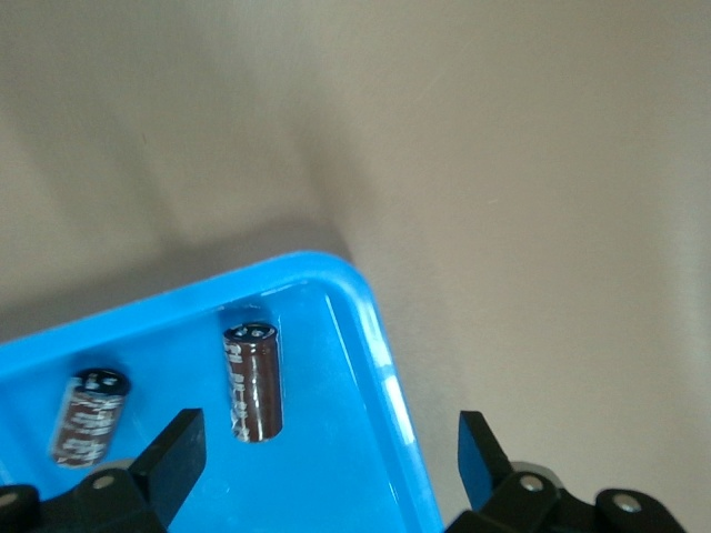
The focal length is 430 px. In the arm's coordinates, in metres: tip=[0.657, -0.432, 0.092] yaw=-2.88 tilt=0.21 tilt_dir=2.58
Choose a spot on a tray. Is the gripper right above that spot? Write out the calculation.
Tray: at (334, 468)
Where the gripper would land: (318, 338)
Gap right in the image: about 0.006 m
Gap up in the image: about -0.092 m
Image right, in the arm's axes = (cos(yaw), sin(yaw)) = (cos(-2.88), sin(-2.88)) = (-0.966, -0.259)
Image up, in the arm's axes = (-sin(yaw), cos(yaw)) = (0.259, -0.966)
Move = gap right * image right + gap up * image up = 0.006 * (-0.966, -0.259) + (-0.092) * (0.259, -0.966) = (-0.030, 0.087) m
New position = tip + move = (0.657, -0.432) + (-0.030, 0.087) = (0.627, -0.345) m
Length of the move = sqrt((-0.030)^2 + 0.087^2) = 0.092 m
Lined up (within 0.02 m)? 0.092 >= 0.02, so no
